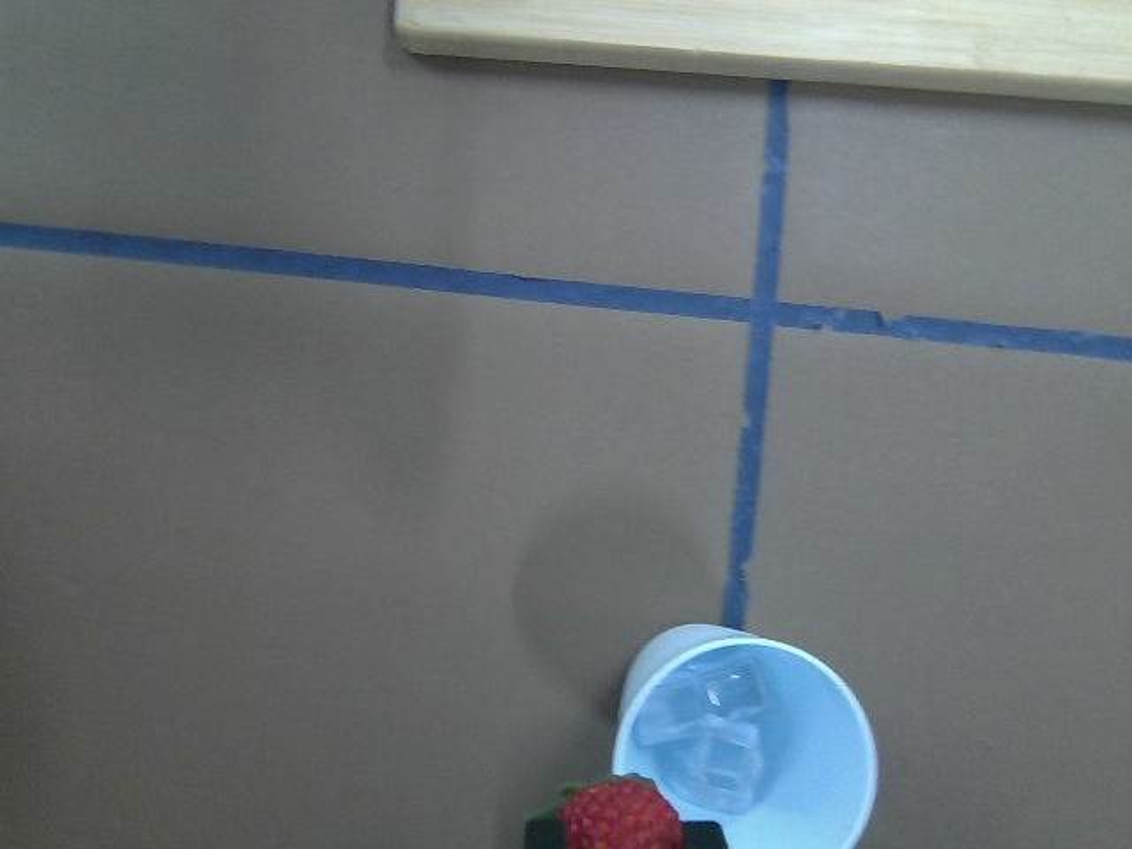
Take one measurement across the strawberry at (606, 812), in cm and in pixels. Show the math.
Real span ≈ 2.4 cm
Edge pixels: (559, 812), (676, 812)
Span in the image = 676 − 559 = 117 px
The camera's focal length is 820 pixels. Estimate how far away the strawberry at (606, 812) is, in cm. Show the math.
Distance = focal length × real span ÷ span in the image = 820 × 2.4 ÷ 117 = 16.8 cm
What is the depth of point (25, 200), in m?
0.327
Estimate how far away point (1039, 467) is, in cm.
33.4
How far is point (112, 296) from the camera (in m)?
0.326
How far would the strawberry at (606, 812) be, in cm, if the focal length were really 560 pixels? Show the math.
Distance = focal length × real span ÷ span in the image = 560 × 2.4 ÷ 117 = 11.5 cm
